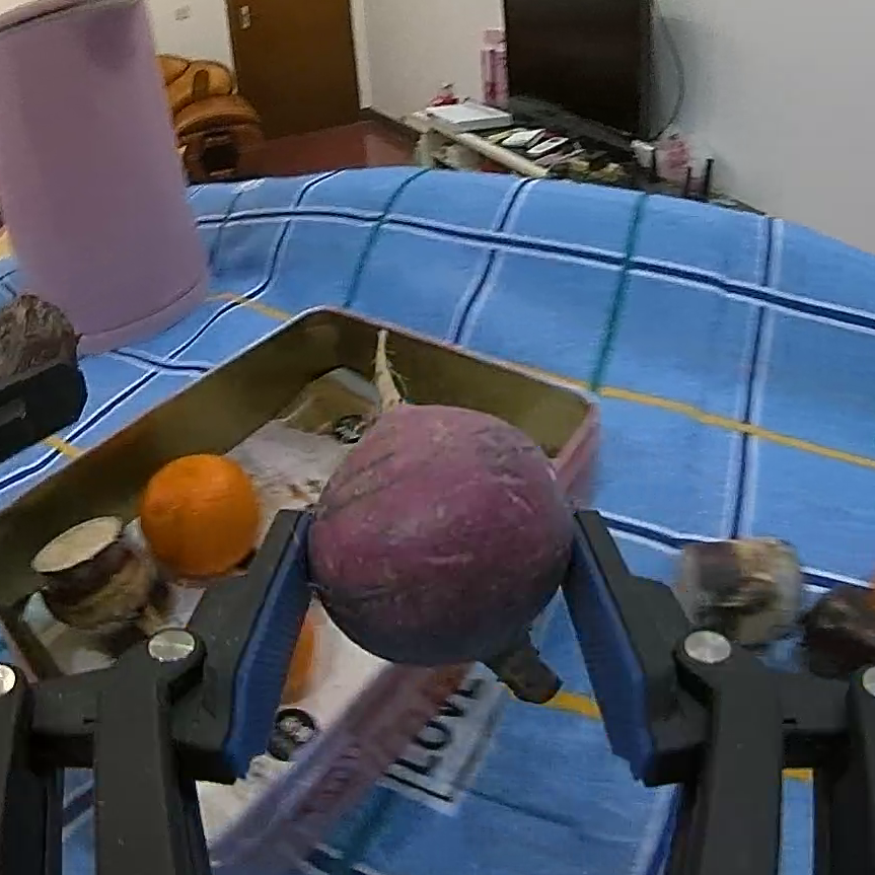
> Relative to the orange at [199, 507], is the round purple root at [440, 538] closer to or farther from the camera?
Closer.
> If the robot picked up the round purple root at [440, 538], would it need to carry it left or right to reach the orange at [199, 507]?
Left.
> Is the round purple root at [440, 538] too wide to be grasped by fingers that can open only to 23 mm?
Yes.
